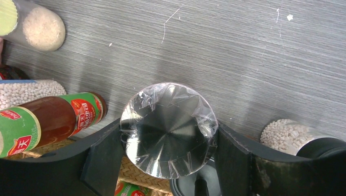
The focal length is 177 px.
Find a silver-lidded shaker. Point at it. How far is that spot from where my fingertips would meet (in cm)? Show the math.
Where the fingertips would meet: pixel (167, 121), depth ≈ 14.9 cm
Silver-lidded shaker: pixel (169, 128), depth ≈ 11.7 cm
Forward = object depth - fingertip depth = 11.7 - 14.9 = -3.2 cm
Right of the fingertips ≈ 0.2 cm
Down from the fingertips ≈ 0.1 cm
Total distance = √(forward² + right² + down²) = √((-3.2)² + 0.2² + 0.1²) = 3.2 cm
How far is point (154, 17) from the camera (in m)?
0.260
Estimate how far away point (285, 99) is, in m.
0.257
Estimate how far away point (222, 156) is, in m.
0.113
